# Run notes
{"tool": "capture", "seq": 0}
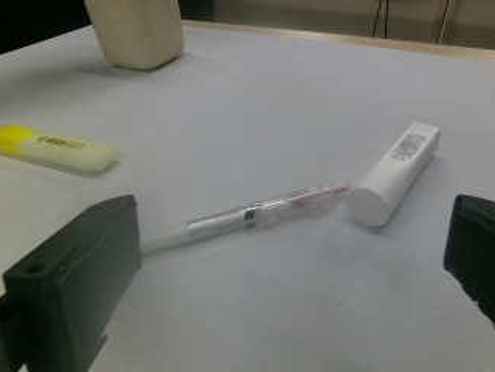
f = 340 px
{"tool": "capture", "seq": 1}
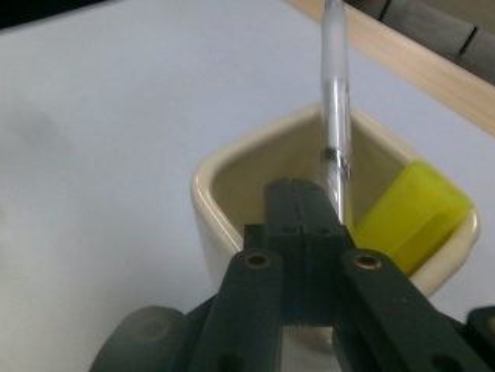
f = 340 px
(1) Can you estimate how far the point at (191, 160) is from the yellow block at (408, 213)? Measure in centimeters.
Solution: About 18.4 centimeters apart.
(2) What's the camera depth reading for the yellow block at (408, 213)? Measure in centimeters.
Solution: About 11.5 centimeters.
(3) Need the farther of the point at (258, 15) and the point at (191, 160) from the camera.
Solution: The point at (258, 15), it's more distant.
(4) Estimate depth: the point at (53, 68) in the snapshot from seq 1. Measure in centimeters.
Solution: Its depth is about 33.6 centimeters.
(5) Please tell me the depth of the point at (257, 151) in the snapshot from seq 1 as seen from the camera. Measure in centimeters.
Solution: Looks like 13.2 centimeters.
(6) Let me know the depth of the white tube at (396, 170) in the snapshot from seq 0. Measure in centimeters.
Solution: Close to 18.3 centimeters.
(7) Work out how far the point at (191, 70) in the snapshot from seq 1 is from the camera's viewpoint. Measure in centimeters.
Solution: Around 33.4 centimeters.
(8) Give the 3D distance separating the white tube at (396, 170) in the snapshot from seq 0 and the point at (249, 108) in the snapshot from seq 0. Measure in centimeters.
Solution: approx 15.3 centimeters
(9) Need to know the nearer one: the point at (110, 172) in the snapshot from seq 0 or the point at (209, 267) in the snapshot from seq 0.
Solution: The point at (209, 267) in the snapshot from seq 0 is in front.
